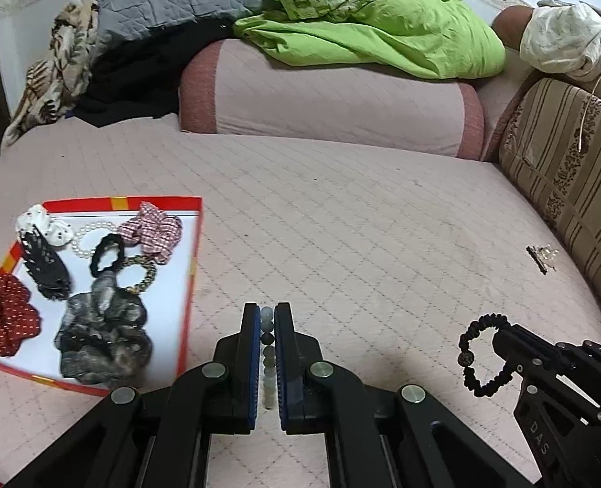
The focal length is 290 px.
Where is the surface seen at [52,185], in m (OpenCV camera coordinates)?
(-0.454, -0.107, 0.393)

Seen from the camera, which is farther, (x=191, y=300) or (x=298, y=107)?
(x=298, y=107)

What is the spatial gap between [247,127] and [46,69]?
62.6 cm

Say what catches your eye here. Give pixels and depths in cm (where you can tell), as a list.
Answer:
- striped cushion [581, 213]
- red box [194, 260]: 31.9 cm
- dark grey scrunchie [108, 337]: 19.1 cm
- pink bolster [332, 103]: 60.2 cm
- green cloth [375, 22]: 52.8 cm
- quilted pink bedcover [342, 227]: 40.9 cm

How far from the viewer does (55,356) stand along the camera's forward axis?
0.196m

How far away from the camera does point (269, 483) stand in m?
0.170

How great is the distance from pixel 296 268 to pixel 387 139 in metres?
0.470

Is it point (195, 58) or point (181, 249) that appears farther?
point (195, 58)

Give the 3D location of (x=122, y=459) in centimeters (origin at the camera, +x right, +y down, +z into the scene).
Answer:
(-3.5, 4.5, 4.0)

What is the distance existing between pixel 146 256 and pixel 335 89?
0.528 m

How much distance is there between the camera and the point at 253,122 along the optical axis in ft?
2.026

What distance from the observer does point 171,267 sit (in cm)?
30.5

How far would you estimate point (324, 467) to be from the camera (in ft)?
0.609

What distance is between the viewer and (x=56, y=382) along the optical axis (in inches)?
6.73

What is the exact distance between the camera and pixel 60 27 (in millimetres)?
465

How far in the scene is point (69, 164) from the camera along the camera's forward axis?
17.39 inches

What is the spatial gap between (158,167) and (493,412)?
1.999ft

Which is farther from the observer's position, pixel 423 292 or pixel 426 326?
pixel 423 292
